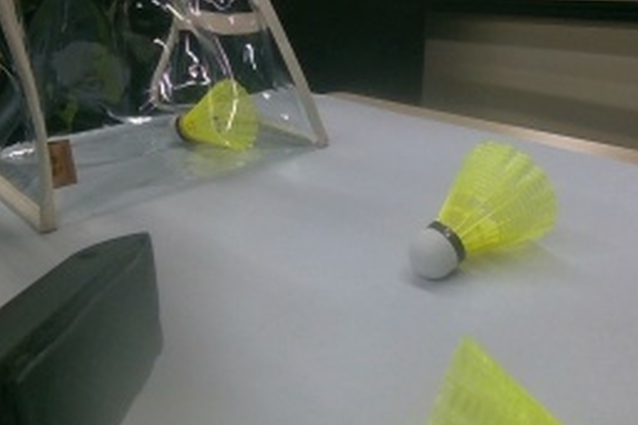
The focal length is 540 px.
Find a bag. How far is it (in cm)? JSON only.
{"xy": [142, 98], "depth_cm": 45.4}
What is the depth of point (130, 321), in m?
0.078
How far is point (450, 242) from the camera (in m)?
0.278
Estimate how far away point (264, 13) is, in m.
0.475
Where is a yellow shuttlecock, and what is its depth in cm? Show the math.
Location: (219, 123)
Opposite edges: (187, 114), (256, 114)
Size in the image = 256 − 187 = 69 px
True size ≈ 6.1 cm
Distance = focal length × true size ÷ size in the image = 540 × 6.1 ÷ 69 = 47.7 cm
